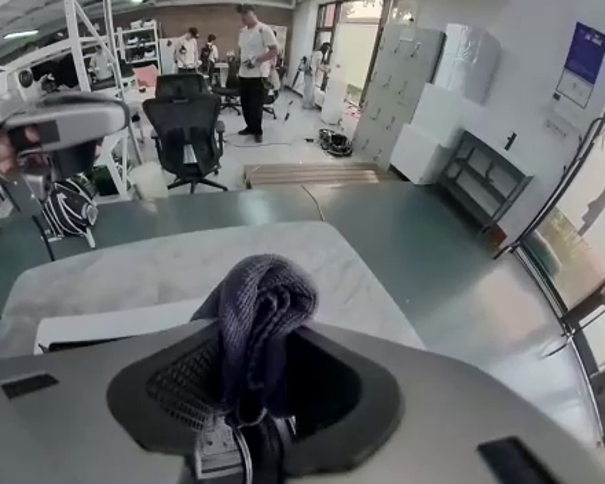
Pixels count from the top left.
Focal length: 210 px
> What distance is there between the dark knitted cloth at x=259, y=307 and the surface at x=157, y=216?
147.4 centimetres.
> For the surface at x=157, y=216 and the dark knitted cloth at x=259, y=307, whose distance to the camera is larger?
The surface at x=157, y=216.
> I'm trying to figure out if the surface at x=376, y=76 or the surface at x=219, y=231 is closer to the camera. Which?
The surface at x=219, y=231.
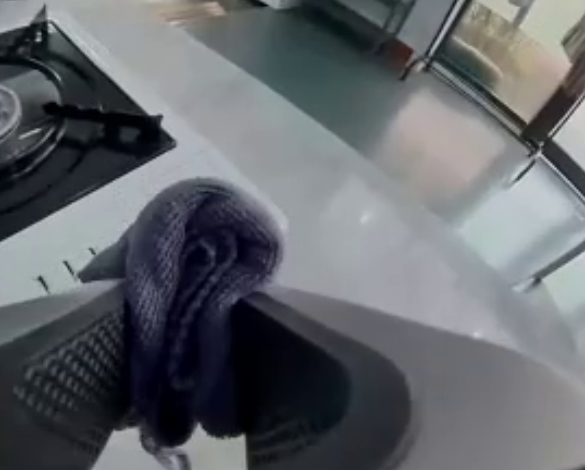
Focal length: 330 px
> What distance is there between the surface at x=455, y=249 and the surface at x=203, y=14?
230.4 centimetres.
> For the surface at x=203, y=14 and the surface at x=118, y=107, whose distance to the camera is larger?
The surface at x=203, y=14.
> I'm trying to figure out if the surface at x=299, y=59 or the surface at x=455, y=249 is closer to the camera. Which?
The surface at x=455, y=249.
